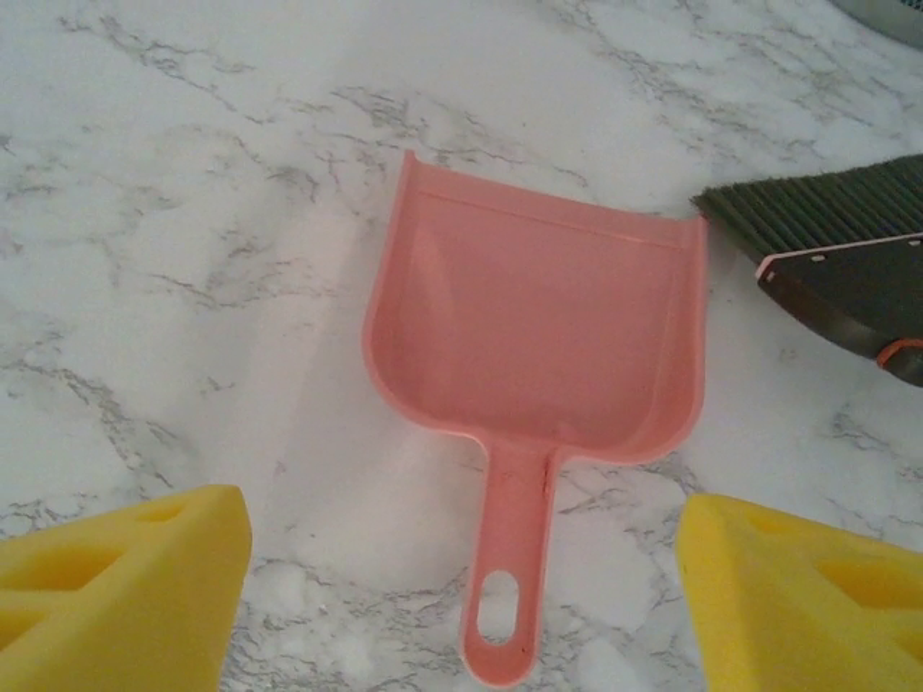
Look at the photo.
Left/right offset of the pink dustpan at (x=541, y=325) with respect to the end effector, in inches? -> About 1.3 inches to the right.
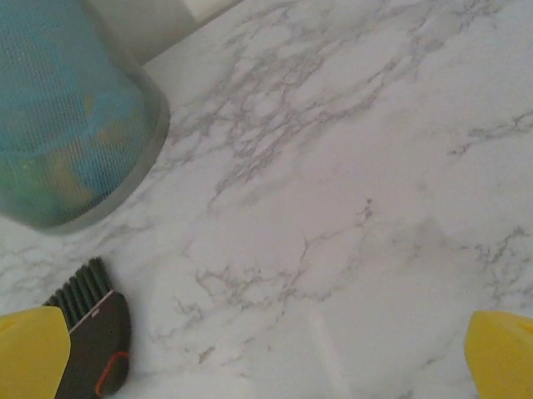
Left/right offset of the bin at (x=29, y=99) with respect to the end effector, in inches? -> About 6.8 inches to the left.
